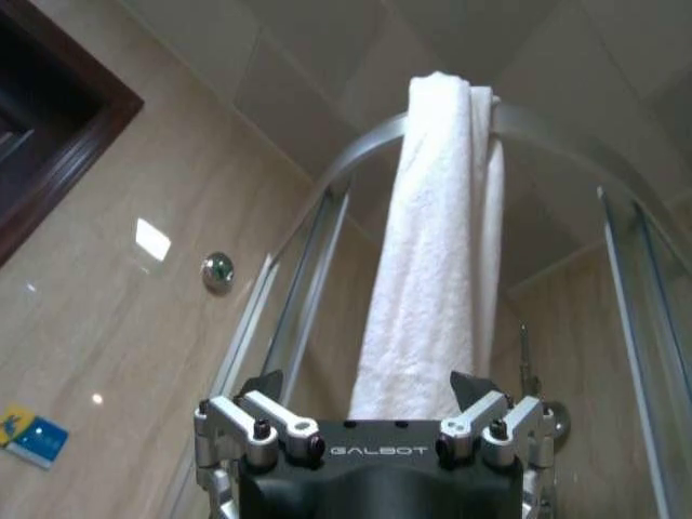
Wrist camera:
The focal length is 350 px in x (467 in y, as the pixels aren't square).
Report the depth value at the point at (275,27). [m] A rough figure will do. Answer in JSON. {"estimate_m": 1.08}
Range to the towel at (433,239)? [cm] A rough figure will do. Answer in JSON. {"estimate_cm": 42}
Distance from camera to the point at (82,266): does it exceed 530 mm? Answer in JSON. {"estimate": true}
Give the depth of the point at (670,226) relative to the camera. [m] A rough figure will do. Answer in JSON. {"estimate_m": 0.70}
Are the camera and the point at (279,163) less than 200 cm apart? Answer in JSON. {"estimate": true}
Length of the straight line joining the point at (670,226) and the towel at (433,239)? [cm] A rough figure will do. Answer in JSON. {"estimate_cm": 61}
